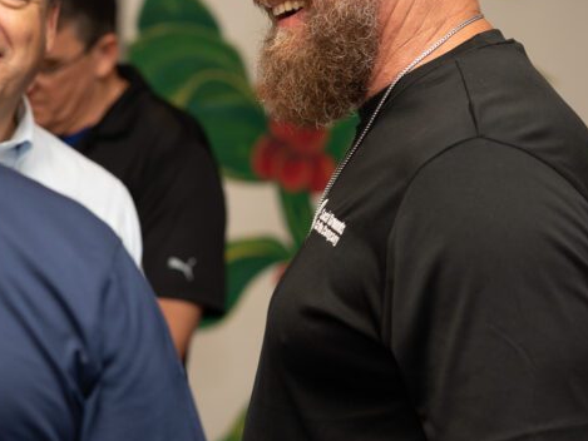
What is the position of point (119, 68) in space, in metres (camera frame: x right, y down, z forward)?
(-0.41, -0.36, 3.35)

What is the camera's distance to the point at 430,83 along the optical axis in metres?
1.64

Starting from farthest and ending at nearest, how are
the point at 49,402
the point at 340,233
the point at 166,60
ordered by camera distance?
the point at 166,60 → the point at 340,233 → the point at 49,402

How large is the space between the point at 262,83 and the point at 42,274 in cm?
70

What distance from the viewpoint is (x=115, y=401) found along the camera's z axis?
4.10 feet

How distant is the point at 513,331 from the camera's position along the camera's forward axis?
1.40m

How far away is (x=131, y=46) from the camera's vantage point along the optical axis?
4.72m

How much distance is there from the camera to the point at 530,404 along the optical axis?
55.0 inches

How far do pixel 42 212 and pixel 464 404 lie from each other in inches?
18.1

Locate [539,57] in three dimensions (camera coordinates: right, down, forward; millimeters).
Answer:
(857, -572, 5009)

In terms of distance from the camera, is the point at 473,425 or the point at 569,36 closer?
the point at 473,425

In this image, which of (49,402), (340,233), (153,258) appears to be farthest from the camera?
(153,258)

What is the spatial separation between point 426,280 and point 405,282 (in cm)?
3

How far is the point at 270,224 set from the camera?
4.84m

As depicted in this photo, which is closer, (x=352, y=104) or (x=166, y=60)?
(x=352, y=104)

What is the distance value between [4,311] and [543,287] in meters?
0.53

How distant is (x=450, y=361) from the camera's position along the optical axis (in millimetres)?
1411

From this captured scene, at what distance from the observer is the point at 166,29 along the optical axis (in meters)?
4.74

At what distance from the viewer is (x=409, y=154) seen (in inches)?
60.4

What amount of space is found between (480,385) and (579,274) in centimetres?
15

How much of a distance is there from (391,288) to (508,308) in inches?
5.5

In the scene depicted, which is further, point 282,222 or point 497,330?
point 282,222

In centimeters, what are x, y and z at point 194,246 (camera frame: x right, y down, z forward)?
(-21, 5, 302)
